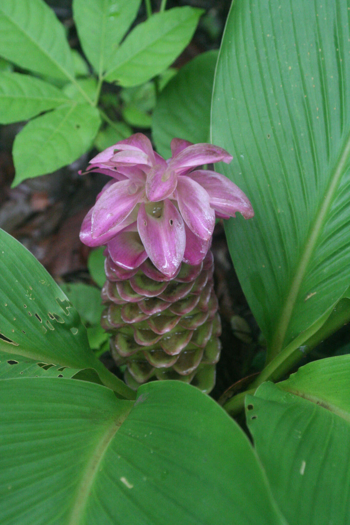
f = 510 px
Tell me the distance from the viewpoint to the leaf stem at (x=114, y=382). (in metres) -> 0.360 metres
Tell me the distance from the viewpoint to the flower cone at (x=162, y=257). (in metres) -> 0.296 metres
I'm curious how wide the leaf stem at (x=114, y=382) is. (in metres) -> 0.010 metres
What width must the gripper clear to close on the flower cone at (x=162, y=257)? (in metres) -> 0.107 metres
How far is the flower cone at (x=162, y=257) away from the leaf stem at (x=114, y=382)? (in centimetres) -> 11.4 centimetres
